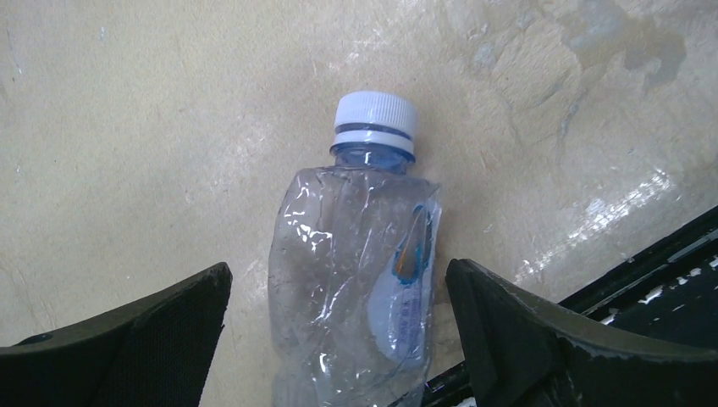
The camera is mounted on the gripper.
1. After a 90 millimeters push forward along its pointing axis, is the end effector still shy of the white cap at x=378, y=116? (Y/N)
N
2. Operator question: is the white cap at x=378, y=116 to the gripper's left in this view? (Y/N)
N
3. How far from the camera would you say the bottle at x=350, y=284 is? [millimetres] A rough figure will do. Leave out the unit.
150
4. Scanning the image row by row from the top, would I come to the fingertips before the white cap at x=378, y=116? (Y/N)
N
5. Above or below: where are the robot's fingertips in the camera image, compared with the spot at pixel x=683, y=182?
below
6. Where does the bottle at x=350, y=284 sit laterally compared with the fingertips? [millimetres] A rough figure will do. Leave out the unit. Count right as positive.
2
